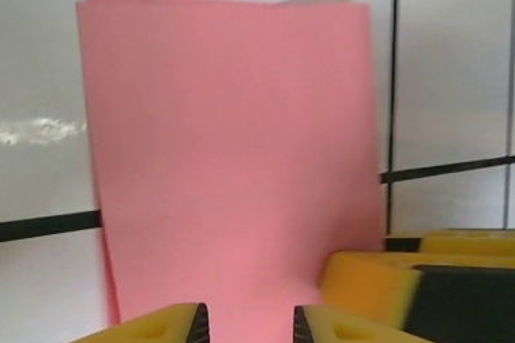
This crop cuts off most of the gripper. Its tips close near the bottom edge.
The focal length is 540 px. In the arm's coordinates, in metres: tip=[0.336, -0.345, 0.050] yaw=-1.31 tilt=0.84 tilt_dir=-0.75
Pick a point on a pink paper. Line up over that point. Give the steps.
Pink paper: pixel (233, 132)
Spot straight below the gripper: (127, 274)
Offset right in the picture ≈ 0.032 m
Offset up in the picture ≈ 0.031 m
Picture right, in the arm's axes = (cos(yaw), sin(yaw)) = (cos(-1.31), sin(-1.31)) = (0.258, -0.966)
Picture up, in the arm's axes = (-sin(yaw), cos(yaw)) = (0.966, 0.258)
Move = offset right × picture right + offset up × picture up = 0.032 × (0.258, -0.966) + 0.031 × (0.966, 0.258) = (0.038, -0.023) m
New position = tip + move = (0.336, -0.345) + (0.038, -0.023) = (0.374, -0.368) m
Length of the move = √(0.038² + (-0.023)²) = 0.044 m
Lined up to begin with (within 0.02 m)? 0.044 ≥ 0.02, so no
